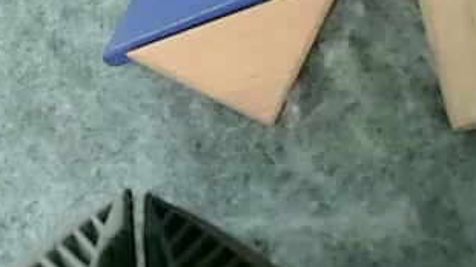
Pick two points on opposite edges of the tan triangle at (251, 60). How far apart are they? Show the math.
Physical span ≈ 2.4 cm
Endpoints: (235, 13), (273, 121)
Span in the image = sqrt((273 - 235)^2 + (121 - 13)^2) = 114 px
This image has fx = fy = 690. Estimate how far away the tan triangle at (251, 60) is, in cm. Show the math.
Depth = focal length * physical span / span in the image = 690 * 2.4 / 114 = 14.5 cm
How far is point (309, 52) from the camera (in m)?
0.145
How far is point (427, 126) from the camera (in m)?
0.137
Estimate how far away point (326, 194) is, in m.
0.140
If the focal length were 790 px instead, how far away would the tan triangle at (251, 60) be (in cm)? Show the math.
Depth = focal length * physical span / span in the image = 790 * 2.4 / 114 = 16.6 cm
